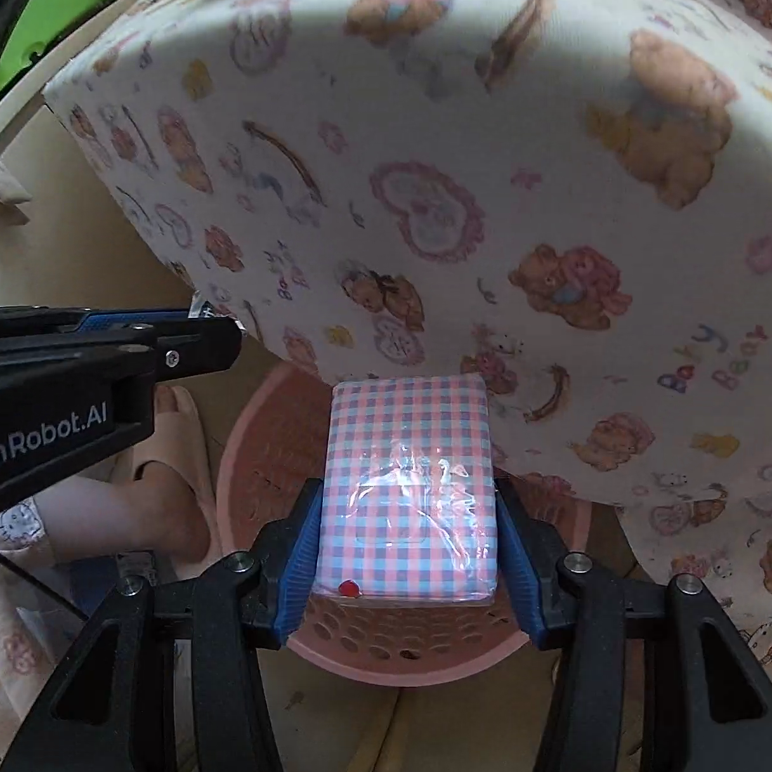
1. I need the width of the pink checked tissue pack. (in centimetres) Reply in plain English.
4.8 centimeters
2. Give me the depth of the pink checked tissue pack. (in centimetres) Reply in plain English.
I'd estimate 10.1 centimeters.
